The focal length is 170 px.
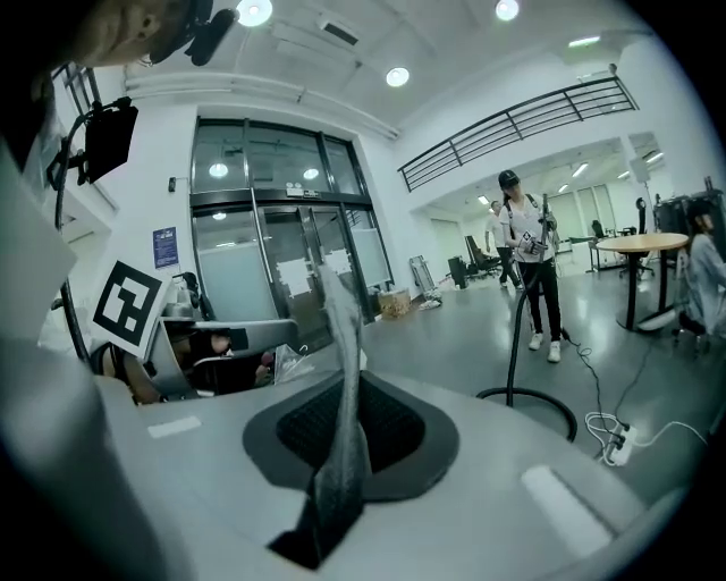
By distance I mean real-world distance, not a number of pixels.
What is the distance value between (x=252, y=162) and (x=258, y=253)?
1727 mm

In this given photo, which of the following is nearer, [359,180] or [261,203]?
[261,203]

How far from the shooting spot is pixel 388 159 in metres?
4.150

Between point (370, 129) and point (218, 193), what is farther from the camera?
point (370, 129)

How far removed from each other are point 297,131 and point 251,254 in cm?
305.4

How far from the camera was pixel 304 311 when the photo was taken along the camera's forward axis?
104.20 inches

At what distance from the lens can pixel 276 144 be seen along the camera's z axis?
264.1cm

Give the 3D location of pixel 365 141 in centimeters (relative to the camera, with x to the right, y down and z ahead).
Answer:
(15.2, -376.0, 368.2)

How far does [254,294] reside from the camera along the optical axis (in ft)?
7.366

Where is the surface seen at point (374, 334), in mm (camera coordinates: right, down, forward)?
(248, 810, 2790)

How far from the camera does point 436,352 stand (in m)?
1.771

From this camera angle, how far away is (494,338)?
1602 millimetres

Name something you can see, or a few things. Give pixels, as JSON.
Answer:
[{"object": "round table", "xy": [641, 241]}, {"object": "person", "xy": [528, 262]}]

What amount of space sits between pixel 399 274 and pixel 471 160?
310.4cm

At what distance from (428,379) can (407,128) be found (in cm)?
590.3

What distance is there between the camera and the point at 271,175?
255.4 cm

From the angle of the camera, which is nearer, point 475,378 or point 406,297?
point 475,378

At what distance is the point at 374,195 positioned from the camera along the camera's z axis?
12.391ft
